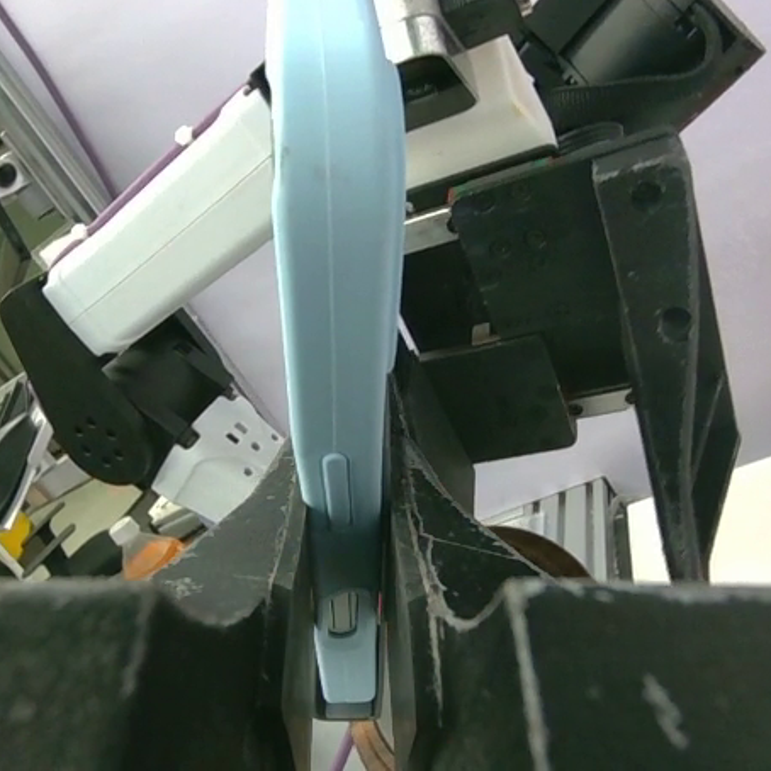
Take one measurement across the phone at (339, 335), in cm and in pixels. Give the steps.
True size ~ 1.4 cm
Edges: (282, 338), (397, 333)
Size in the image = sqrt((397 - 282)**2 + (338 - 333)**2) = 115 px
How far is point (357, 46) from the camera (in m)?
0.073
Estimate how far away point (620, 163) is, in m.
0.180
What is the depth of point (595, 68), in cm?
24.6
